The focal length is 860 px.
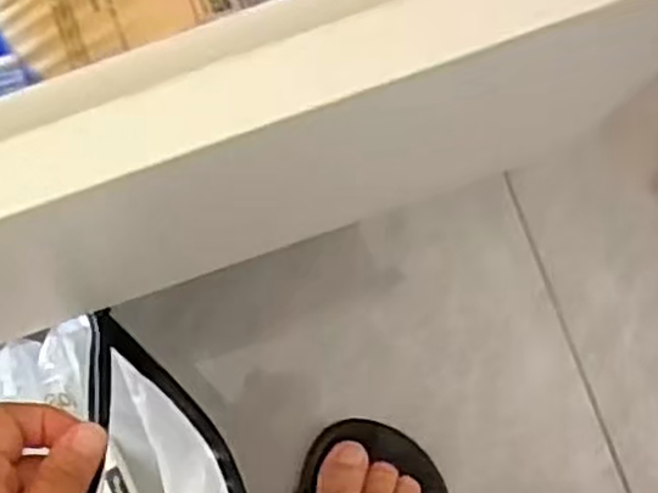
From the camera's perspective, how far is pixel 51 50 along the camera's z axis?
0.280 meters

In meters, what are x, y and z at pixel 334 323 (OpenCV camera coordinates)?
(0.001, 0.054, 0.600)

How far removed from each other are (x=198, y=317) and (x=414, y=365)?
0.152 m

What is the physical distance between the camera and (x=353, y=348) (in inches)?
23.53

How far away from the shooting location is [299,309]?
23.56 inches

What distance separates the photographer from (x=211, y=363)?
58.3 centimetres

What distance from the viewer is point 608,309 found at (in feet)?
2.029

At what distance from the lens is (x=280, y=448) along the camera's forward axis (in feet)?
1.914

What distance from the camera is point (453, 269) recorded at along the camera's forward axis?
60.9 centimetres

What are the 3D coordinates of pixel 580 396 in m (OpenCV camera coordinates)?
(0.166, 0.103, 0.604)

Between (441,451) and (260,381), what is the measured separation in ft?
0.429

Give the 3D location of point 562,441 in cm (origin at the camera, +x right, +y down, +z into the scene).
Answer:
(15.4, 13.3, 60.0)

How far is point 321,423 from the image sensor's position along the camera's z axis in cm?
59.0

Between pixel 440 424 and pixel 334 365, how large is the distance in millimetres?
81

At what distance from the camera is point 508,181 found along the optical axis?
2.039 ft
